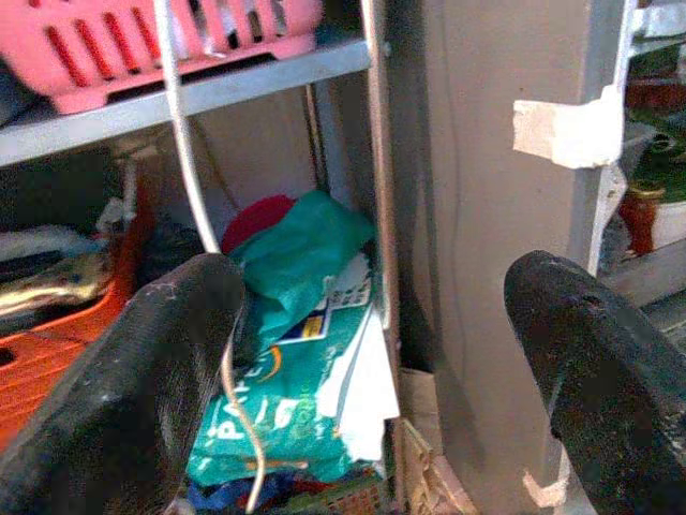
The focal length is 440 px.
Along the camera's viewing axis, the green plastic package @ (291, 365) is 51.6 cm out.
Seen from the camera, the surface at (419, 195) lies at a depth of 50.6 cm.
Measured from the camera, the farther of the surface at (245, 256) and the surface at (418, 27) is the surface at (245, 256).
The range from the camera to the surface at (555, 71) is 25.3 cm.
